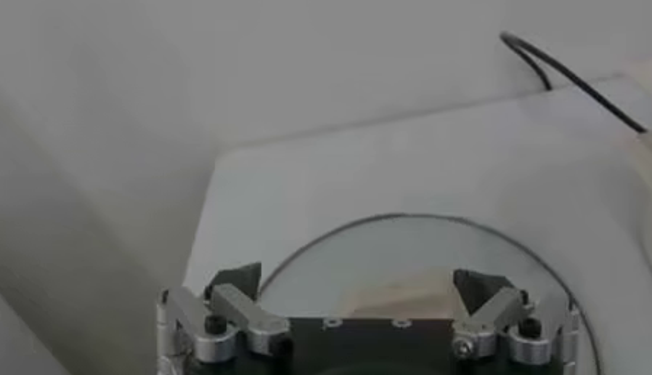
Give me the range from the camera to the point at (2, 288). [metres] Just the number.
0.788
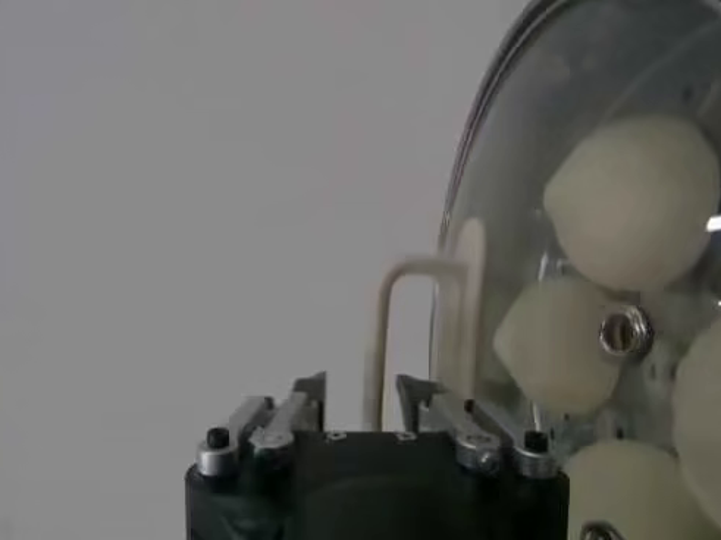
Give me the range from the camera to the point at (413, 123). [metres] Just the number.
0.560
